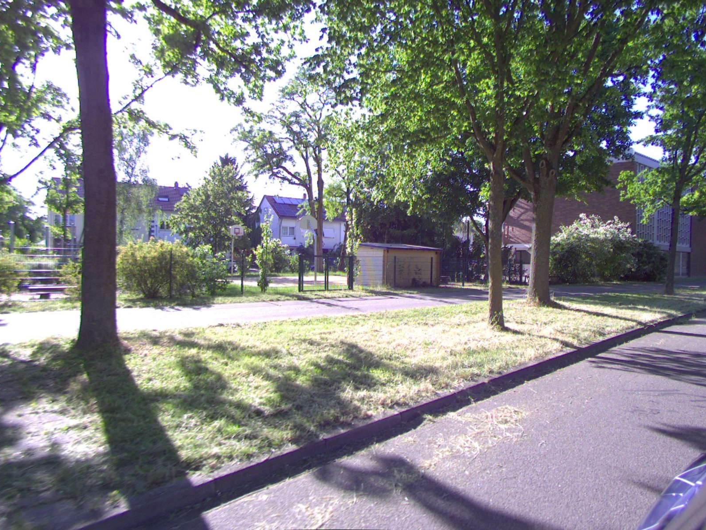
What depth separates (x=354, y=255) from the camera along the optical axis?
19.9 m

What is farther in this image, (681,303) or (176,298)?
(681,303)

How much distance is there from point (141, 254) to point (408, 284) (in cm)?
1172

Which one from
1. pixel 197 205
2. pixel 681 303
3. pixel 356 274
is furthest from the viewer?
pixel 197 205

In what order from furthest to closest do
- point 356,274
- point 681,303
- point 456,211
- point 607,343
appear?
point 456,211 > point 356,274 > point 681,303 > point 607,343

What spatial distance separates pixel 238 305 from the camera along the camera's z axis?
1240 cm

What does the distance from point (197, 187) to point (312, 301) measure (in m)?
28.5

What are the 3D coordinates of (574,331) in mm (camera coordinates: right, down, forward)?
(4466, 1279, 9038)

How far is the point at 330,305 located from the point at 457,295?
6.13 meters

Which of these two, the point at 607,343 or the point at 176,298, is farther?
the point at 176,298

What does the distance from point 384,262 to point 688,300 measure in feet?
39.3

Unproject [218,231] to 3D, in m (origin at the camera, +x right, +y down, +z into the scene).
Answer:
(-11.25, -2.66, 36.10)

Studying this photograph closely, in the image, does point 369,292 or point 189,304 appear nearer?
point 189,304

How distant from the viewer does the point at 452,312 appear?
1155 cm

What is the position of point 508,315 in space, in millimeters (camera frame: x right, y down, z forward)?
(3884, 1202, 11083)

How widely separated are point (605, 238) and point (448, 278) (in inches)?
495

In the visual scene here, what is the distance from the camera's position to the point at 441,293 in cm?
1746

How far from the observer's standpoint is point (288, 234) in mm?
57764

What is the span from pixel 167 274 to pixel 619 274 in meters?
33.3

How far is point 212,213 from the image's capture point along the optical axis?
35581 mm

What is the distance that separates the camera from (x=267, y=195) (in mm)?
60737

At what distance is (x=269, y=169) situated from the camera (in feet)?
120

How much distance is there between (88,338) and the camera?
5.99 m
